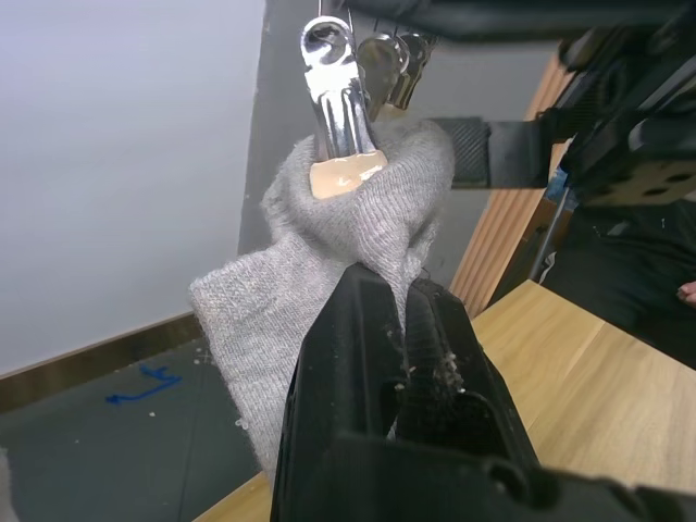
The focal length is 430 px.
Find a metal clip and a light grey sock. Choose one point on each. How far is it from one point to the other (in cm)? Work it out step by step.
Metal clip: at (327, 42), depth ≈ 11.1 cm
Light grey sock: at (257, 305), depth ≈ 10.5 cm
Offset across the image ≈ 7.1 cm
Depth offset = 11.1 - 10.5 = 0.6 cm
Total distance = sqrt(offset across the image^2 + depth offset^2) = sqrt(7.1^2 + 0.6^2) = 7.1 cm
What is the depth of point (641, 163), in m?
0.10
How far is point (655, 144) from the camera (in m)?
0.10
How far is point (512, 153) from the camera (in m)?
0.14
